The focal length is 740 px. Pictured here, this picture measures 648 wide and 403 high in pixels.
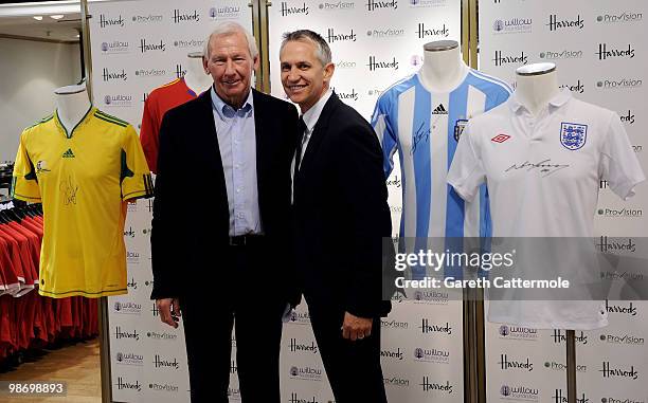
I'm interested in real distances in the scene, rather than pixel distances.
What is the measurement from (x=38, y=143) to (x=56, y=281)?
0.65 meters

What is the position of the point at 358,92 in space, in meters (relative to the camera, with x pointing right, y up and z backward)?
(0.17, 0.54, -3.62)

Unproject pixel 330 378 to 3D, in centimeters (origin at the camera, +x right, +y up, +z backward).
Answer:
(2, -62, -260)

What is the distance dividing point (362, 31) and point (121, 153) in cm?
128

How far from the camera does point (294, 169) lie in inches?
102

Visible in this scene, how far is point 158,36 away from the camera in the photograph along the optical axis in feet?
12.6

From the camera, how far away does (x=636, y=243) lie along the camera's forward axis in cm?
337

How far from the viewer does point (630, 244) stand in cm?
335

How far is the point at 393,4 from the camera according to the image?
138 inches

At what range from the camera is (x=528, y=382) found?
3.52 meters

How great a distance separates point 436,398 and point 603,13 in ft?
6.45

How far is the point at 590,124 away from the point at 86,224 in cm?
217

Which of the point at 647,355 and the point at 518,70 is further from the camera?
the point at 647,355

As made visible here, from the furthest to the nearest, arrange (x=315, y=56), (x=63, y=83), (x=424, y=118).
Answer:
(x=63, y=83), (x=424, y=118), (x=315, y=56)

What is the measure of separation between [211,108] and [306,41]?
0.49 meters

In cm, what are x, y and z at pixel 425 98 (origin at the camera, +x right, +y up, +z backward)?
(41, 42, -303)

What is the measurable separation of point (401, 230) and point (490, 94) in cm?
66

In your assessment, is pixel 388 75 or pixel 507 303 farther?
pixel 388 75

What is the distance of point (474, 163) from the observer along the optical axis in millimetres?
2768

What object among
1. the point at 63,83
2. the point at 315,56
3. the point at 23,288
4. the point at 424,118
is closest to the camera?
the point at 315,56

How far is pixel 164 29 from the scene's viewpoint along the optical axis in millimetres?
3816

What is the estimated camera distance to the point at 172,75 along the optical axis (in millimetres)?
3824

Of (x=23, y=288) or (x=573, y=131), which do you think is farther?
(x=23, y=288)
